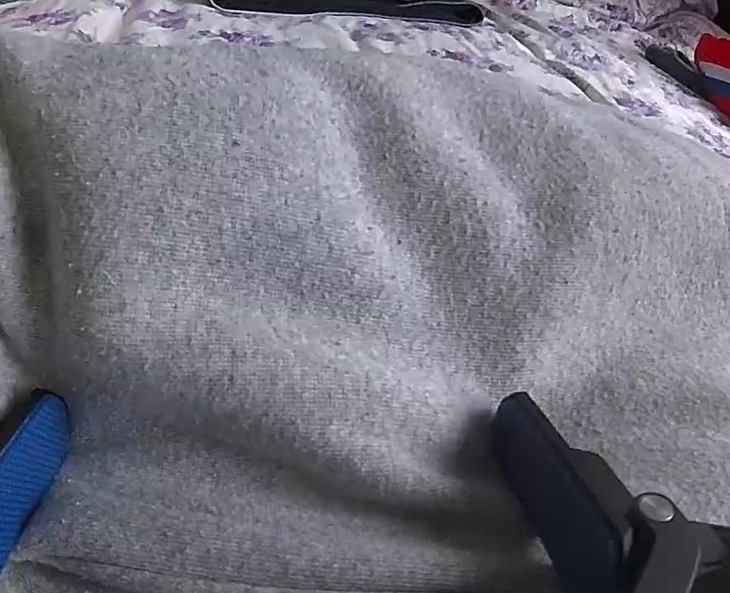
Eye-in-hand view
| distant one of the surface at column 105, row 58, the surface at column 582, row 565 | The surface at column 105, row 58. |
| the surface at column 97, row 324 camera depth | 9.1 cm. |
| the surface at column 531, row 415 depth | 10.0 cm. |
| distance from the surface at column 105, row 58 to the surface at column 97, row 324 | 6.7 cm. |
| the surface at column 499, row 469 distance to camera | 10.3 cm. |
